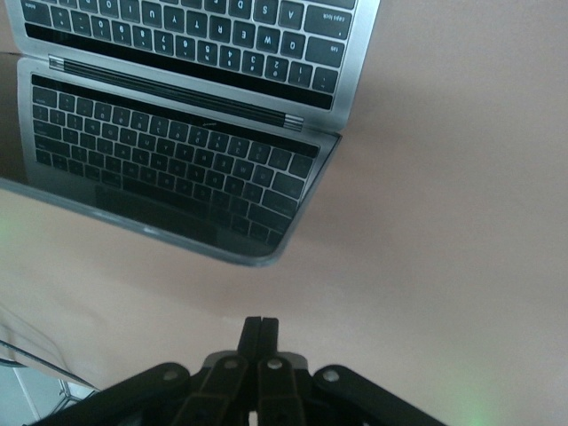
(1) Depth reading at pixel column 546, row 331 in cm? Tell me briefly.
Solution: Close to 31.8 cm.
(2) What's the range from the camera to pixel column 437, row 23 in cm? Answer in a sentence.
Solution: It's about 22.3 cm away.
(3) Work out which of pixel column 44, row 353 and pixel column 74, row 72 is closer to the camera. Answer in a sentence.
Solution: Pixel column 74, row 72 is closest.
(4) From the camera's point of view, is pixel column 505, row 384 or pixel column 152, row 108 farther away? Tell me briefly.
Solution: Pixel column 505, row 384, I'd say.
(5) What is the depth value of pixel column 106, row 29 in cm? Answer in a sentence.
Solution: I'd say 27.4 cm.
